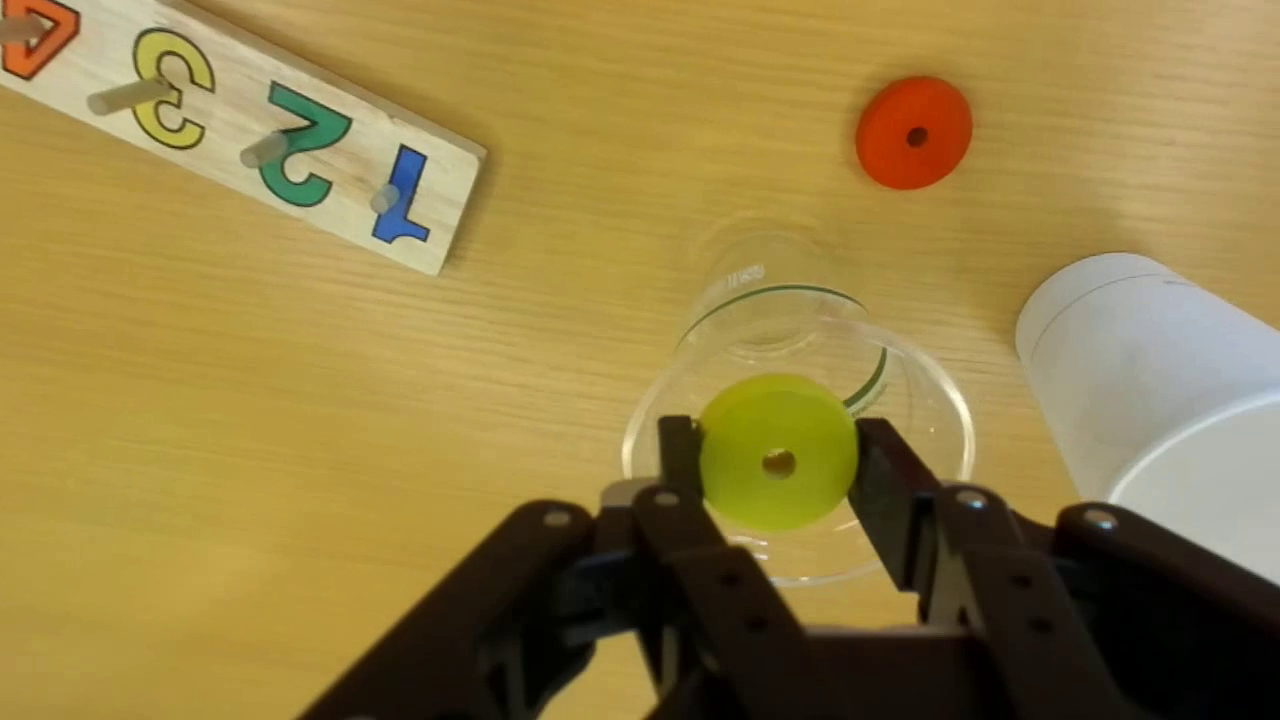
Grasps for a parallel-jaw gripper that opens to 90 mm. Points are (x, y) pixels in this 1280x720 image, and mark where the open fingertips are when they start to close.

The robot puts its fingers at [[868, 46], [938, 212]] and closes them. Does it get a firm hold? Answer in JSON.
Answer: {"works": true}

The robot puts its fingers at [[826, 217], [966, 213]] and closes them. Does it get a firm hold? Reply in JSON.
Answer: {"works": false, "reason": "misses"}

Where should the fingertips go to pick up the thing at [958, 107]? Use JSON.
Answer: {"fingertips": [[838, 188], [985, 63]]}

